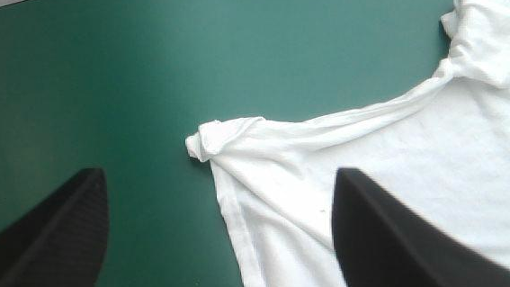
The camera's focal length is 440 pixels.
(1) how far is the white cloth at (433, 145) off the gripper centerline, left or right?
Solution: right: 222 mm
